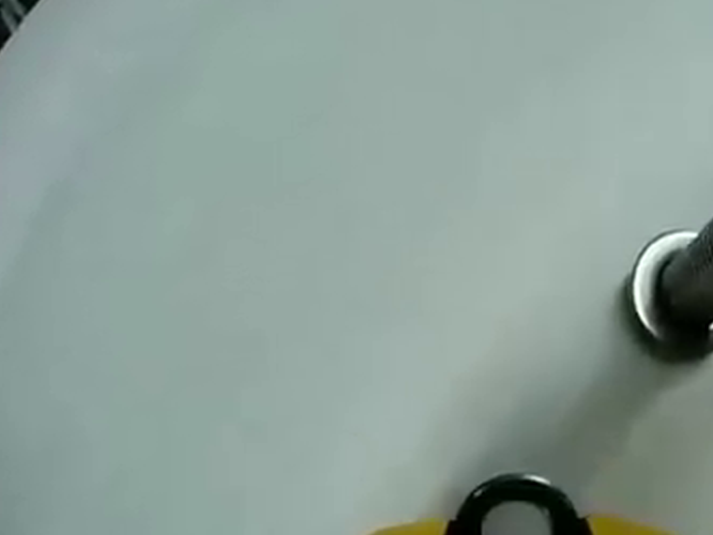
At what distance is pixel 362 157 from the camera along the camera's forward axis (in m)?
0.170

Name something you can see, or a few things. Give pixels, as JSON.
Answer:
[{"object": "dark ring washer", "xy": [519, 529]}]

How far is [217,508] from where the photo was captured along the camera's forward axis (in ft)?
0.495

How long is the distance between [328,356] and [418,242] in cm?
4.8

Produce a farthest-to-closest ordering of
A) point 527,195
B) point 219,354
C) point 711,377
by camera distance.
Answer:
point 219,354
point 527,195
point 711,377

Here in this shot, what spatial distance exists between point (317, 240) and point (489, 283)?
0.064 meters

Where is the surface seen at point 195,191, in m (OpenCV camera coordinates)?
(-0.075, -0.035, 0.198)

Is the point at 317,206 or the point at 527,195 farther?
the point at 317,206

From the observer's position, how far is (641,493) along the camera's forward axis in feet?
0.335

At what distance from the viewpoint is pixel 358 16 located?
7.91 inches

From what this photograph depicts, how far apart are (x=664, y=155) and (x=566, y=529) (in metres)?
0.131

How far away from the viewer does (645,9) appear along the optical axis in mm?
153

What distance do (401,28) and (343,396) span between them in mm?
158

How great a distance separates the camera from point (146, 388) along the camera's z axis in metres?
0.178

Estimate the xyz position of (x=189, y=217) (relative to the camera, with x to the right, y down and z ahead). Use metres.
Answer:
(-0.077, -0.023, 0.194)

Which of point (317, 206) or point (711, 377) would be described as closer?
point (711, 377)

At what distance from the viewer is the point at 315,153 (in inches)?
7.03

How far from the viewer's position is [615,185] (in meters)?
0.133
